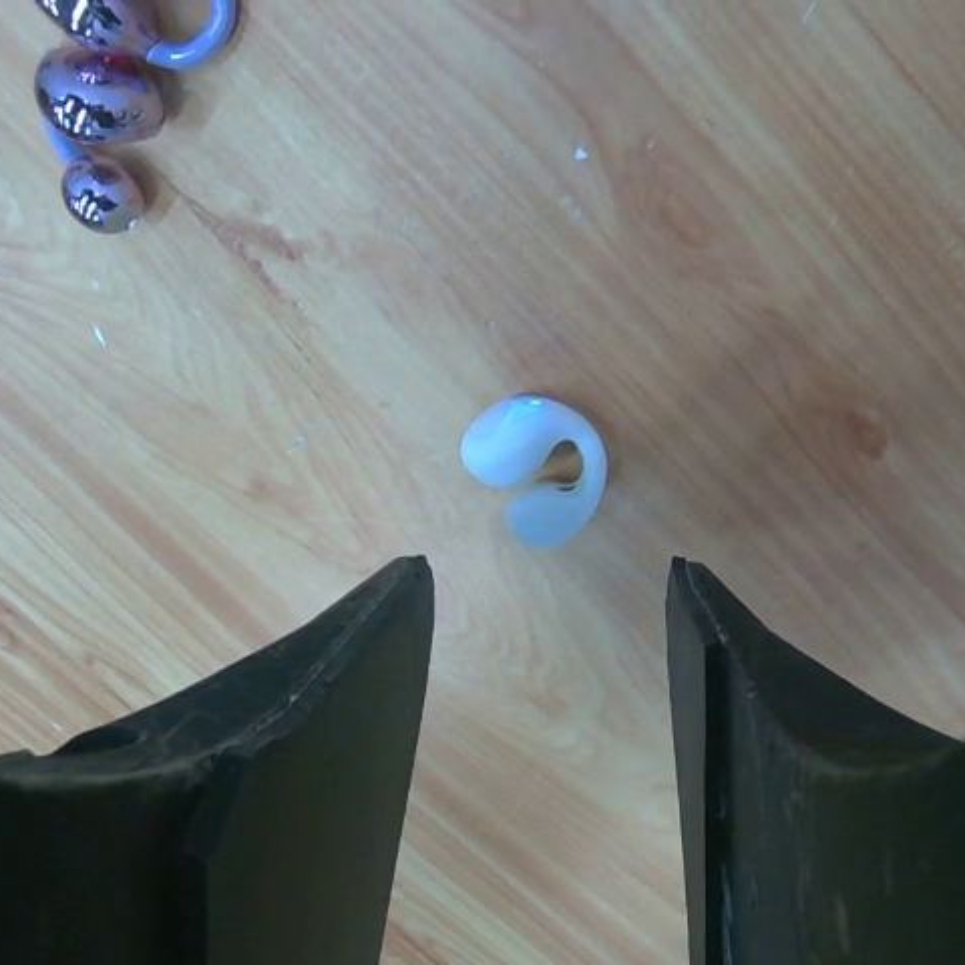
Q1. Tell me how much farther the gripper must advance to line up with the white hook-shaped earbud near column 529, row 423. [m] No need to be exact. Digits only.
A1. 0.02

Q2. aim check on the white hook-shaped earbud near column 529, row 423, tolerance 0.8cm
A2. No

